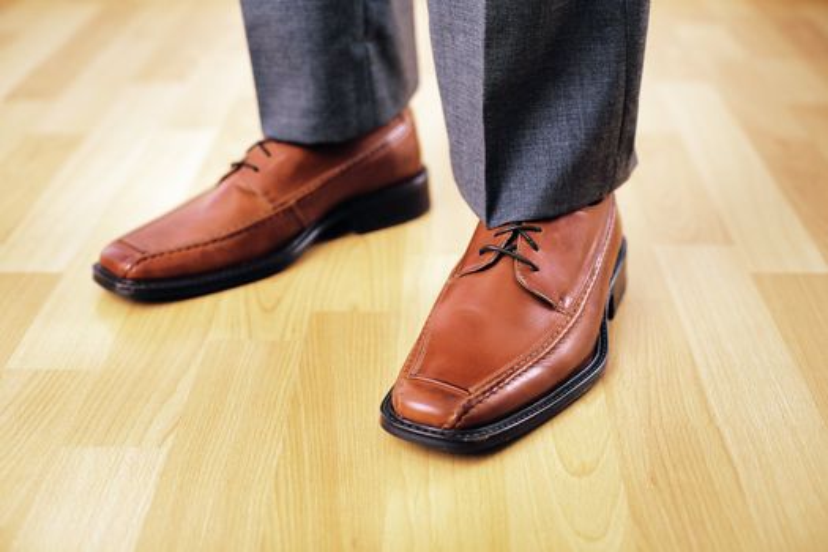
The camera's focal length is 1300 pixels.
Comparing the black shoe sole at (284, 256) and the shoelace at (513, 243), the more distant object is the black shoe sole.
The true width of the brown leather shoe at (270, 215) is nine centimetres.
